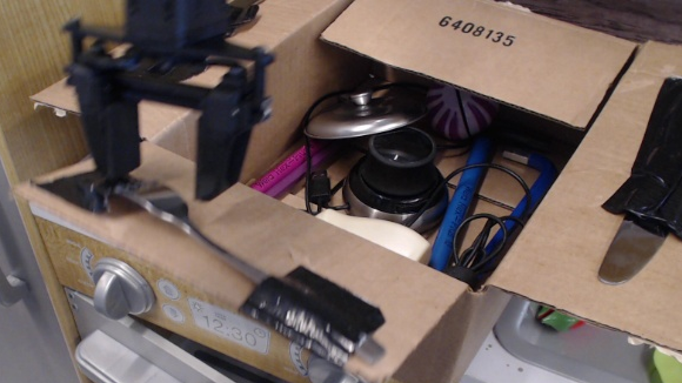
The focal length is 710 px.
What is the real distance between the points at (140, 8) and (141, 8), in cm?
0.1
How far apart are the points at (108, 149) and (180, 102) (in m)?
0.04
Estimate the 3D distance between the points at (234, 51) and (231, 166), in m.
0.06
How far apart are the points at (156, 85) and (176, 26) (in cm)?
3.2
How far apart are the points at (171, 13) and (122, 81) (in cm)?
4.5
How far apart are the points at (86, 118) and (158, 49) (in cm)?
5.2
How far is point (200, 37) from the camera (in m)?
0.32
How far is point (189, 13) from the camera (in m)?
0.30
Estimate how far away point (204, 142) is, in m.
0.32
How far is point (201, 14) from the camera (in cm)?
31.2
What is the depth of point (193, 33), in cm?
30.9
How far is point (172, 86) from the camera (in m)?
0.32
